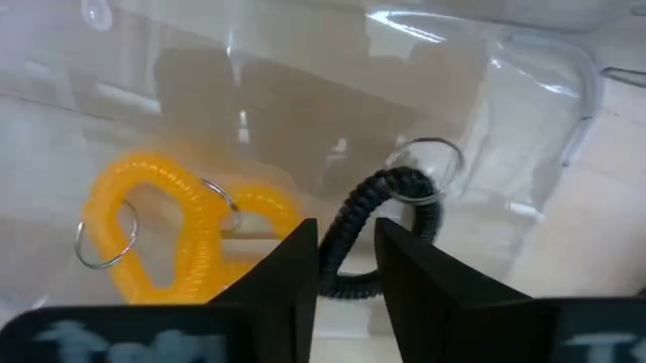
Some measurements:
In screen terms, is the orange spring keychain near (205, 273) up or down from the black spring keychain near (402, 183)?
Options: down | up
down
The orange spring keychain near (205, 273): which way does the black spring keychain near (402, 183) have to move to get there, right or left?
Options: right | left
left
